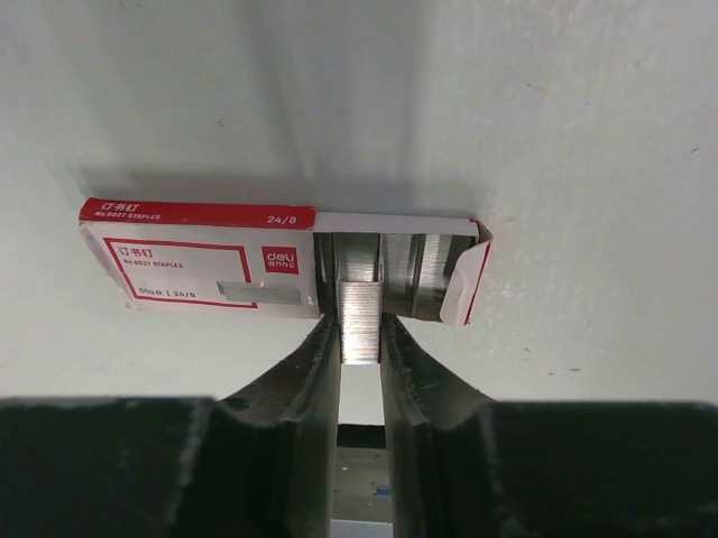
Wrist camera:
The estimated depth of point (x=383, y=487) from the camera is 27 centimeters.
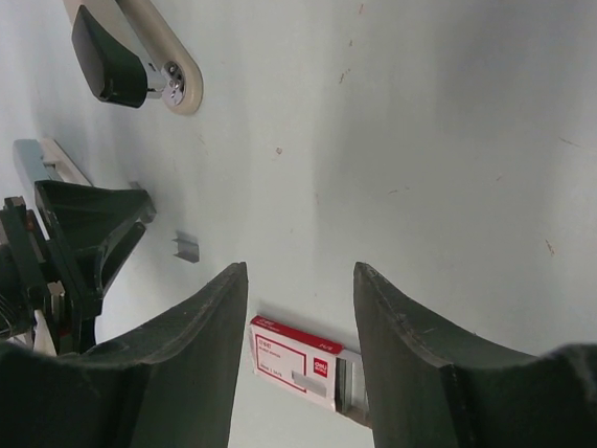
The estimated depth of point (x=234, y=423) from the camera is 32 centimeters.
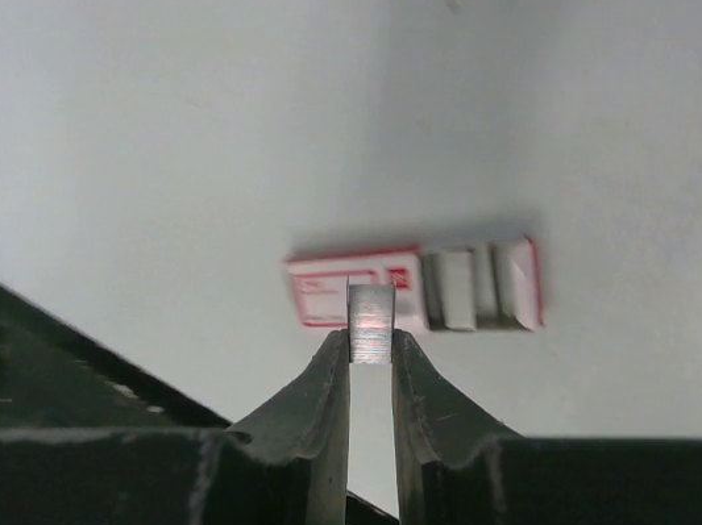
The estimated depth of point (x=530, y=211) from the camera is 21 centimeters.
